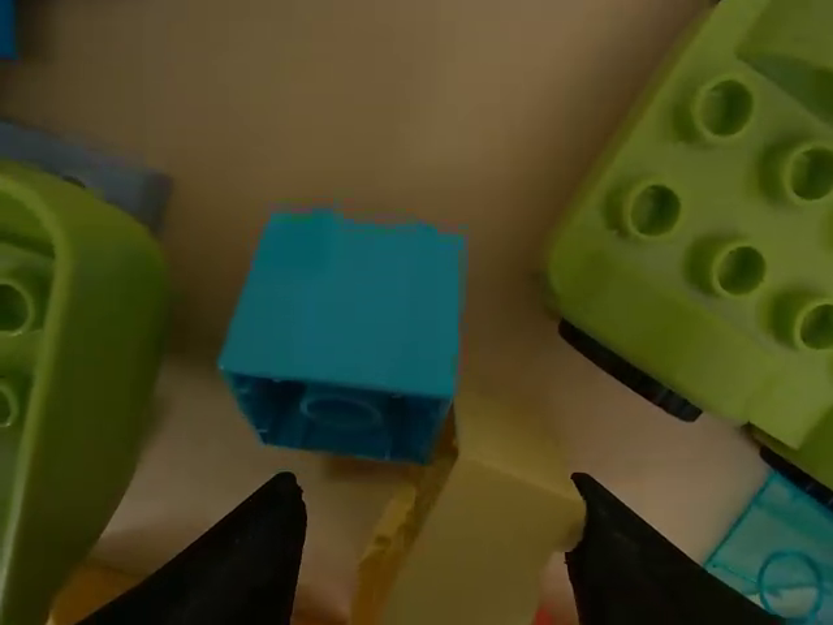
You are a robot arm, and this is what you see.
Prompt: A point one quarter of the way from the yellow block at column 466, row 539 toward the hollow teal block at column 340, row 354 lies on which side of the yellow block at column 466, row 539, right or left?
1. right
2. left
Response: 2

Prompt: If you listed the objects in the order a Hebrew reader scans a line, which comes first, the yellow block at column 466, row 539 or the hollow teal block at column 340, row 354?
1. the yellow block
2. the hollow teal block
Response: 1

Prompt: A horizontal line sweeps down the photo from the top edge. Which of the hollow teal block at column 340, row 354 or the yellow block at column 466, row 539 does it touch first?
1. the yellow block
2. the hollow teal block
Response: 2

